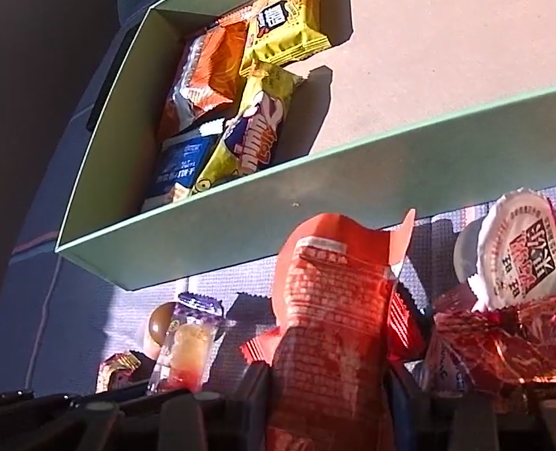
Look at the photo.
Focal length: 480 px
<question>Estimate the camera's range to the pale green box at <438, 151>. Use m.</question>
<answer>The camera sees the pale green box at <438, 151> at a depth of 0.17 m.</answer>
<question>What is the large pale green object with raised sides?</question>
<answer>An open box</answer>
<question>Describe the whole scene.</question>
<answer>A pale green open box sits on a bluish cloth in strong light, with yellow, orange and blue packets gathered in its left corner. In front of it, black gripper fingers are at a tall red packet. Other small wrapped items lie on the cloth to either side.</answer>
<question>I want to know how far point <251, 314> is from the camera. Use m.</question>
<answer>The z-distance from the camera to point <251, 314> is 0.24 m.</answer>
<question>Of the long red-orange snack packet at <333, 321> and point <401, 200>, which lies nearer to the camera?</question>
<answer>Between point <401, 200> and the long red-orange snack packet at <333, 321>, the nearer to the camera turns out to be the long red-orange snack packet at <333, 321>.</answer>
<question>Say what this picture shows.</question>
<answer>A gripper is at a red packet in front of a pale green open box, with small wrapped items inside the box and on the cloth.</answer>
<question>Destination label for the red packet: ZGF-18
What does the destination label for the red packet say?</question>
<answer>ZGF-18</answer>
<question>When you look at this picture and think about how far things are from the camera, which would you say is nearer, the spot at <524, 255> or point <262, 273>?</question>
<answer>Comparing the spot at <524, 255> and point <262, 273>, the smaller distance from the camera belongs to the spot at <524, 255>.</answer>
